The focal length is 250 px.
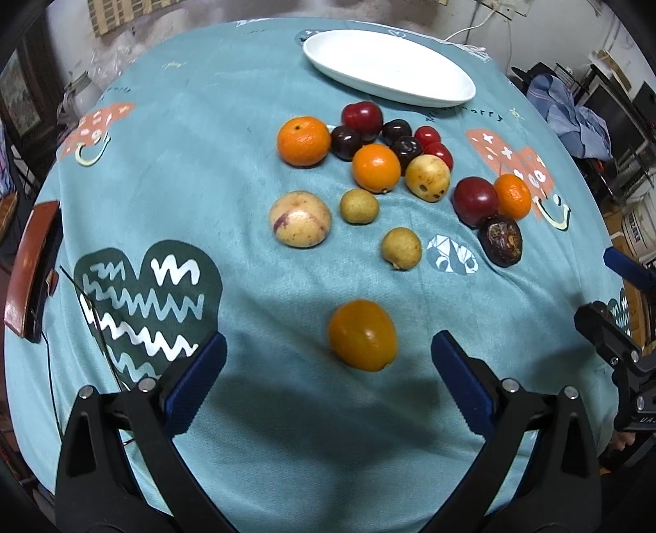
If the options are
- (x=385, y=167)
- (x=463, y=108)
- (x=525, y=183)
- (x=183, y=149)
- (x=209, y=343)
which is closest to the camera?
(x=209, y=343)

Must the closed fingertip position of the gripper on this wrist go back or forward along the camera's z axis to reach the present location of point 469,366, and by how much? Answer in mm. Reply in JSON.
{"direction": "back", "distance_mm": 53}

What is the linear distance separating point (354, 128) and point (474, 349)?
0.208 meters

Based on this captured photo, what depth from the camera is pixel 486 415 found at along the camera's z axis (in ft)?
0.188

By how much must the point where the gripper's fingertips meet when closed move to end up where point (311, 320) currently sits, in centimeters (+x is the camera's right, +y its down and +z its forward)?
(-1.0, 0.2, 2.5)

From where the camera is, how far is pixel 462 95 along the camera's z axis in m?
0.263

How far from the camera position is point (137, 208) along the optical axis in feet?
0.558

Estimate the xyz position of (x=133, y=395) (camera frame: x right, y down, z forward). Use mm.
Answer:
(-63, 44, 55)

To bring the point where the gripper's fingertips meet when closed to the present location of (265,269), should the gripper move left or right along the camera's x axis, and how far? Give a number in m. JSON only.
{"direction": "left", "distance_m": 0.042}

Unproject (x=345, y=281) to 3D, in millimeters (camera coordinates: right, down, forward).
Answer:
(12, 14, 168)

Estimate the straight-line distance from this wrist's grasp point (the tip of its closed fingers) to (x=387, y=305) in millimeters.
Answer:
52

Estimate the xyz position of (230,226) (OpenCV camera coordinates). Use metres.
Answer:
(-0.072, -0.025, 0.175)

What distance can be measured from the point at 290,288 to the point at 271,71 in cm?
29.4

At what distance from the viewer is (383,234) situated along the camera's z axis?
0.603 feet

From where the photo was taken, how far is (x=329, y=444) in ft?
0.406

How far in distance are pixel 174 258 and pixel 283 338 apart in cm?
8.9

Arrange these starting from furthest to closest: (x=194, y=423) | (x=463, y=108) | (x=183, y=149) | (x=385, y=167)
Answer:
(x=463, y=108), (x=183, y=149), (x=385, y=167), (x=194, y=423)

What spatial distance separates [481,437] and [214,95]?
1.408 feet

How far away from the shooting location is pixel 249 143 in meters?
0.207

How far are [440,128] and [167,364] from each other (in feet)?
1.104

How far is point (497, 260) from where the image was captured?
0.176m

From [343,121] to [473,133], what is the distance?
184mm

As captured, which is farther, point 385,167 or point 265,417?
point 385,167

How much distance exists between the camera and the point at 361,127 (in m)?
0.203

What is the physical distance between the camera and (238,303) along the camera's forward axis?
15.0 centimetres

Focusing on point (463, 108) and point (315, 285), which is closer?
point (315, 285)

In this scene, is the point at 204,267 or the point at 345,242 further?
the point at 345,242
